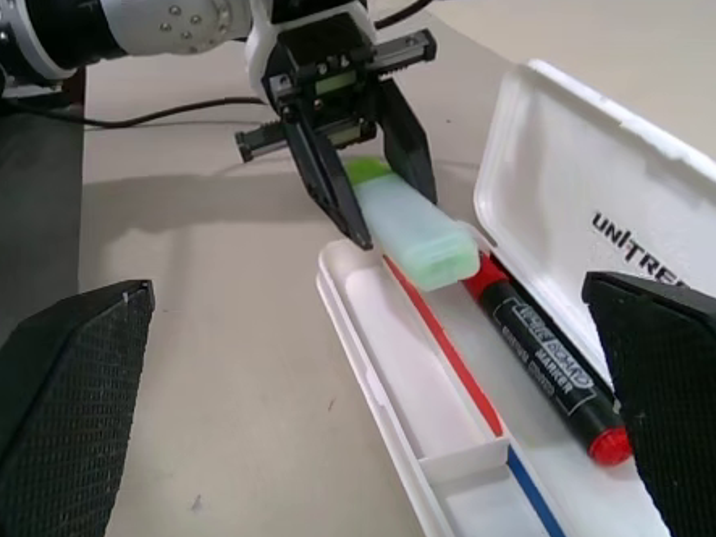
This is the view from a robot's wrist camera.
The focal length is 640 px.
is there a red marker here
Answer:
Yep
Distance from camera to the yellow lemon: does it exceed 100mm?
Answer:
No yellow lemon in view
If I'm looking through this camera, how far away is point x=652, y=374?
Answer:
Around 85mm
